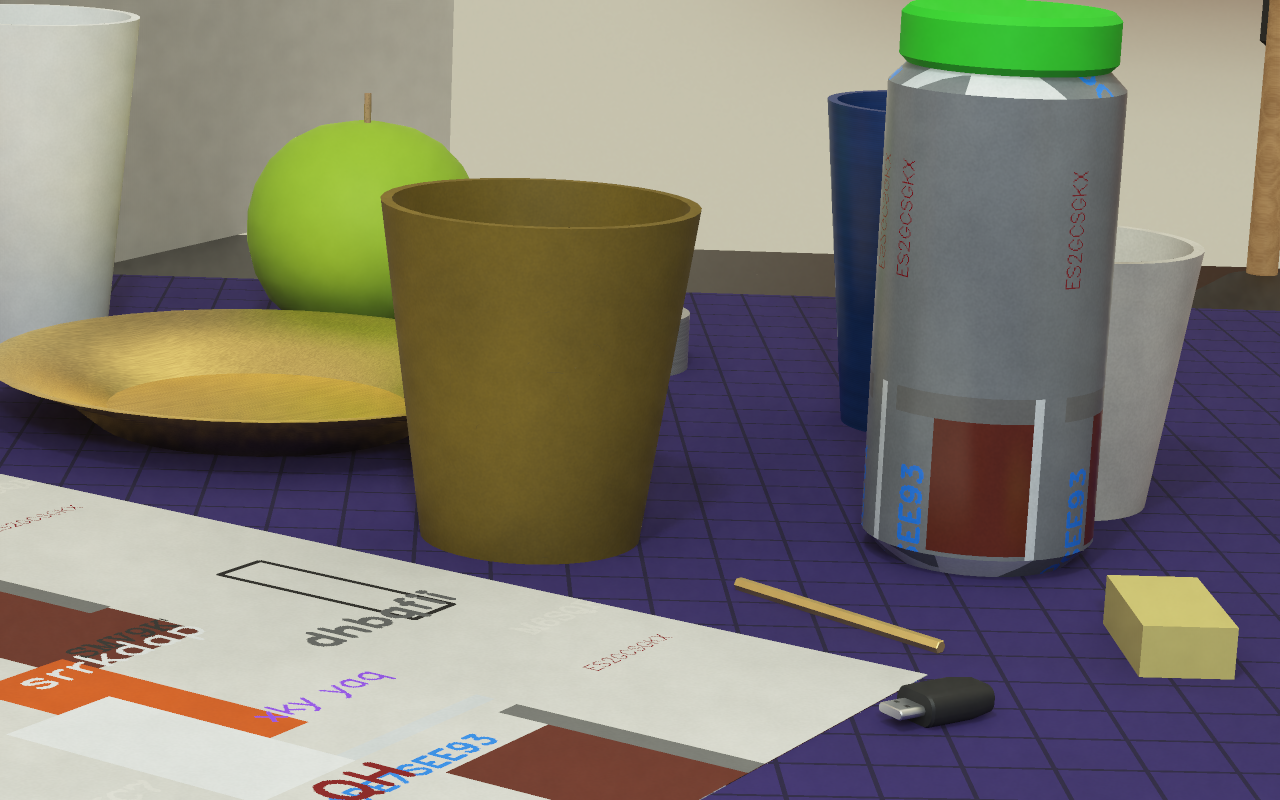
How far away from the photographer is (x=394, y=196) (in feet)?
2.611

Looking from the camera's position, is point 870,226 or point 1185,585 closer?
point 1185,585

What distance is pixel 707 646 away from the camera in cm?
71.9

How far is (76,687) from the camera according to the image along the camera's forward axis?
670 millimetres

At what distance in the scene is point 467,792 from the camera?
0.614m

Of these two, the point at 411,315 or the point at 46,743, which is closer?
the point at 46,743

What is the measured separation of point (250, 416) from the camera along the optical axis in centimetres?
91.8

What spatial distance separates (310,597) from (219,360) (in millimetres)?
249

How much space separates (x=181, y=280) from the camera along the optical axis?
1153 mm

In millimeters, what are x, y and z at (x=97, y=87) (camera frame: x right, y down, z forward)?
(-181, -104, 999)

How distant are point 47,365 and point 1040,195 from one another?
337 millimetres

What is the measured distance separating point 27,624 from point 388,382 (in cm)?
26.7

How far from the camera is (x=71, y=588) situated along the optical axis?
74.4 centimetres

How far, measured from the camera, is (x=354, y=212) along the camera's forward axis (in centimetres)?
101.4

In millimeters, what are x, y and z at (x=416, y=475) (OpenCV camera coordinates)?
(-60, 20, 799)

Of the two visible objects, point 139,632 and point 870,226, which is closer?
point 139,632

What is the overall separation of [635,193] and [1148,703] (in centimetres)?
21.8
